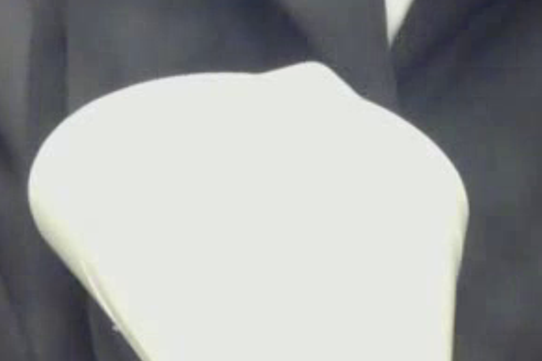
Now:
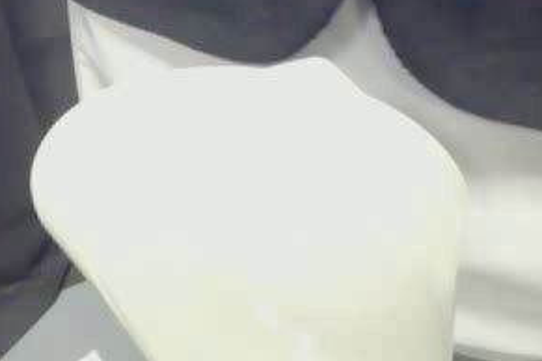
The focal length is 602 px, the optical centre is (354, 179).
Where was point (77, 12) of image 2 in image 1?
out of view
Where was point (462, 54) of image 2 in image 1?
out of view
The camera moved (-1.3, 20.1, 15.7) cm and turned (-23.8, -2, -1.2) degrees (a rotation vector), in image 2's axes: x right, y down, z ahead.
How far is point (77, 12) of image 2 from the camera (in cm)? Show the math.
Match in image 1: out of view, so can't triangulate
Depth ≈ 25.1 cm
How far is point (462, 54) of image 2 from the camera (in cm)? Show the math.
Match in image 1: out of view, so can't triangulate
Depth ≈ 20.6 cm
